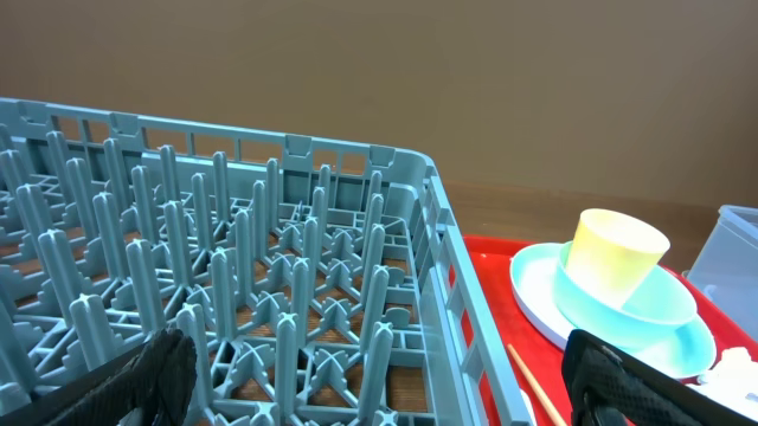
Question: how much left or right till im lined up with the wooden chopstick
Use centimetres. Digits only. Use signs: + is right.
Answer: 12.5

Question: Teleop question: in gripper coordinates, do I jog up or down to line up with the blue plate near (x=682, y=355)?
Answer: down

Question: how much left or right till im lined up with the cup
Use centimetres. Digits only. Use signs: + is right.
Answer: 20.9

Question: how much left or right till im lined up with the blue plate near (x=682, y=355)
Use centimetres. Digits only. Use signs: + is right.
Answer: 26.1

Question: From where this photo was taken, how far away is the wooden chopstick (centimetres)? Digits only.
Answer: 29.0

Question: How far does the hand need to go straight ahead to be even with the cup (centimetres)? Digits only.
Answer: 21.4

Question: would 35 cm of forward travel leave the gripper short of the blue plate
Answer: No

